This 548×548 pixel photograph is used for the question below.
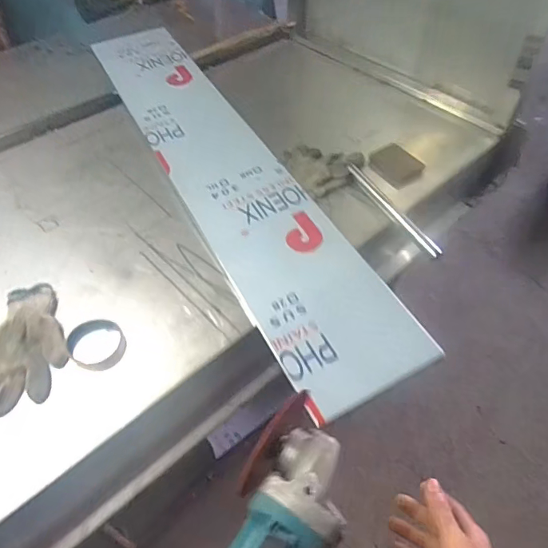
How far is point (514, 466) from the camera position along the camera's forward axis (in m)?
1.397

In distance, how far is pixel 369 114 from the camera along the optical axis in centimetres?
115.1

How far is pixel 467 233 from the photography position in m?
1.855

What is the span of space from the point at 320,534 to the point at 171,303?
0.487 m

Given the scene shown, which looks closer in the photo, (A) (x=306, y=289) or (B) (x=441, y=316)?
(A) (x=306, y=289)

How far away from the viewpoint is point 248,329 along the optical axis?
2.381 feet

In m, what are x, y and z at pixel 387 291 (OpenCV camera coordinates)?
(0.181, 0.029, 0.728)

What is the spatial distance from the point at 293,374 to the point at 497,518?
1061mm

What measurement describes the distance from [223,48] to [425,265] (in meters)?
1.101

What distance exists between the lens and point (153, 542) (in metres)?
1.236

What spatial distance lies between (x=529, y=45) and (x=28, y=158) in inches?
42.56

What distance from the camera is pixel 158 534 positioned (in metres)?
1.242

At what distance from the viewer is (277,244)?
0.816m

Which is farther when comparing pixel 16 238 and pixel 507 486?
pixel 507 486

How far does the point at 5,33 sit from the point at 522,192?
2240 mm

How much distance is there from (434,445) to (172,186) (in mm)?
1130

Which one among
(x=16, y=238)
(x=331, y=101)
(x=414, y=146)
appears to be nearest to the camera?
(x=16, y=238)

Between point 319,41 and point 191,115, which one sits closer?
point 191,115

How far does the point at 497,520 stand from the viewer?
1.322 metres

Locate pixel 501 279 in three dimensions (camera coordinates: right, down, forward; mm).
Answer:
(872, 20, 1753)

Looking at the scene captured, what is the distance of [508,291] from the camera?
172.1 cm

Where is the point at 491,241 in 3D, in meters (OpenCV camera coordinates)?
(0.896, -0.133, 1.881)

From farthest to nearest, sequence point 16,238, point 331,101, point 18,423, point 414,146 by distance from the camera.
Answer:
point 331,101 > point 414,146 > point 16,238 > point 18,423
